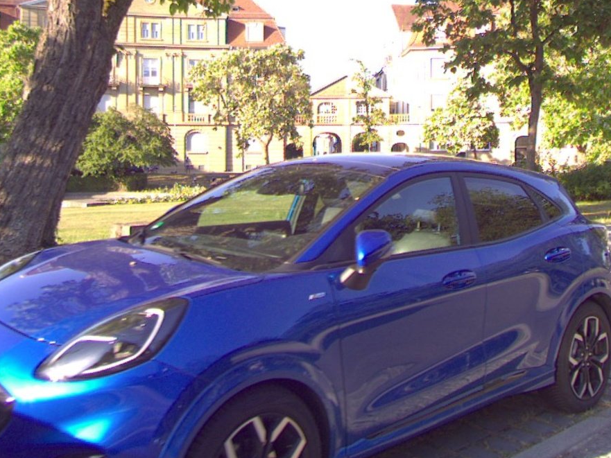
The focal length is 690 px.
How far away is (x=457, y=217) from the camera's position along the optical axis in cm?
380

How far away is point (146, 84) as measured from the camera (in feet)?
250

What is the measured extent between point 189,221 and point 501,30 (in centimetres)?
1310

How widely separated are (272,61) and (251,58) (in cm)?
215

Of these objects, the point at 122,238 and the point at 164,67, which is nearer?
the point at 122,238

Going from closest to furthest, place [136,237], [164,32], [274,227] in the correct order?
1. [136,237]
2. [274,227]
3. [164,32]

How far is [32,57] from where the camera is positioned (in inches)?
318

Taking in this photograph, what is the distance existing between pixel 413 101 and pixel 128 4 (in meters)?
72.0

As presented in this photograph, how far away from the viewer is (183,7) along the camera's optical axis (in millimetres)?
11197

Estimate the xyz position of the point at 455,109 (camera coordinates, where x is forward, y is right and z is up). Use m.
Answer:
(59.57, 12.85, 10.01)

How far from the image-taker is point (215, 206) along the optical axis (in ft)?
12.4

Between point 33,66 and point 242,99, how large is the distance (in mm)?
51857

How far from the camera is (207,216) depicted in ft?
12.7

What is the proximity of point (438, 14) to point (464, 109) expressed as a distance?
41.7m

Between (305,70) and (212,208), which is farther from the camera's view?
(305,70)

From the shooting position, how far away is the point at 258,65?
62539mm

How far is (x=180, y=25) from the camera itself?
3010 inches

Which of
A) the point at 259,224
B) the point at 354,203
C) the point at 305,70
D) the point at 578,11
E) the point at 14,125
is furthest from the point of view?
the point at 305,70

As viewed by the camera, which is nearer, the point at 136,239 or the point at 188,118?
the point at 136,239

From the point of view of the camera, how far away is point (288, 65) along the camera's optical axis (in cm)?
5850

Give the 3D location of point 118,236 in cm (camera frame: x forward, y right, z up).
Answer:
(377, -104, -4)

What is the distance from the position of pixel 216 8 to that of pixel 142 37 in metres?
68.7

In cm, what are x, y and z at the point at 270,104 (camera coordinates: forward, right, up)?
(6830, -359, 1205)
